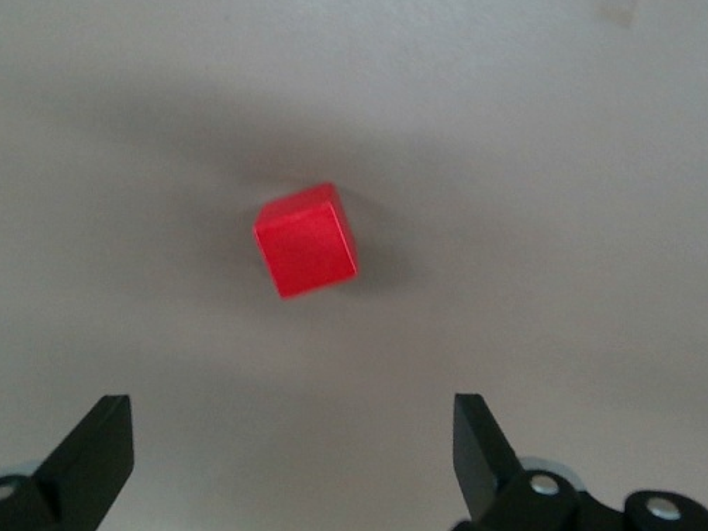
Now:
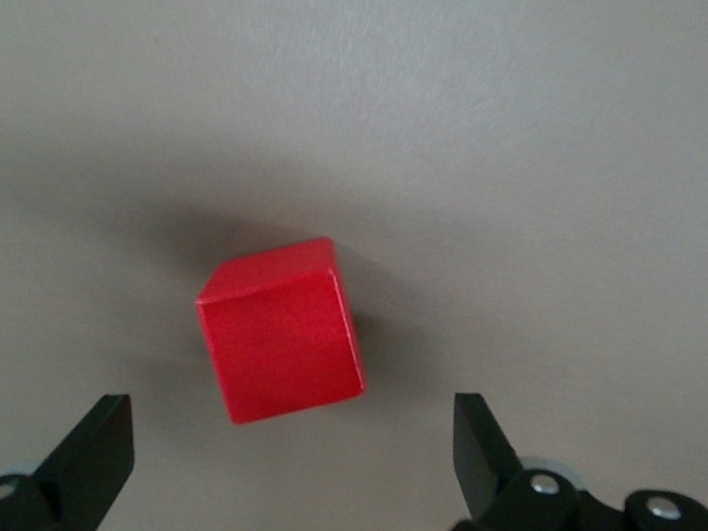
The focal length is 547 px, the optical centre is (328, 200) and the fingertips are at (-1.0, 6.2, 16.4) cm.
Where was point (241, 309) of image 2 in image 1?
[281, 230]
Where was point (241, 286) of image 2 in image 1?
[280, 217]
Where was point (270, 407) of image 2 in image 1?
[302, 288]
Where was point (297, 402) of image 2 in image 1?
[317, 283]
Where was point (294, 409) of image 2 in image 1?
[316, 287]
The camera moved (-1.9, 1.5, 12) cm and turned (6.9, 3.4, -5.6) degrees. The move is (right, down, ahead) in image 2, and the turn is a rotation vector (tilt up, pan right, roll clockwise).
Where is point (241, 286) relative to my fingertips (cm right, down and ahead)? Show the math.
Match in image 1: (280, 217)
Lens distortion: small
With the camera's turn undone = (280, 217) rotated by (-6.9, -3.4, 5.6) degrees = (242, 277)
Shift in y = 277 - 286 = -9 px, too small to triangulate
Depth by eye ≈ 18.4 cm
Right of the camera = (x - centre x) × depth / focal length = (241 - 328) × 18.4 / 547 = -2.9 cm
Down from the camera = (y - centre y) × depth / focal length = (286 - 200) × 18.4 / 547 = 2.9 cm
From the fingertips = (right, down, depth) - fingertips = (-2.9, 2.9, 18.4) - (-1.0, 6.2, 16.4) = (-1.9, -3.3, 2.0) cm
Between the fingers? no
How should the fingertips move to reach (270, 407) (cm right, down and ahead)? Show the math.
Match in image 1: (302, 288)
Lens distortion: small
With the camera's turn undone = (302, 288) rotated by (-6.9, -3.4, 5.6) degrees = (256, 353)
Shift in y = 353 - 407 = -54 px
Pixels from centre = 353 - 200 = 153 px
Depth = (focal length × move down - pixels from centre × move ahead) / shift = (547 × 1.5 - 153 × 12) / (-54) = (820.5 - 1836) / (-54) = -1015.5 / (-54) = 18.8 cm
Right of the camera = (x - centre x) × depth / focal length = (270 - 328) × 18.8 / 547 = -2.0 cm
Down from the camera = (y - centre y) × depth / focal length = (407 - 200) × 18.8 / 547 = 7.1 cm
From the fingertips = (right, down, depth) - fingertips = (-2.0, 7.1, 18.8) - (-1.0, 6.2, 16.4) = (-1.0, 0.9, 2.4) cm
Between the fingers? no
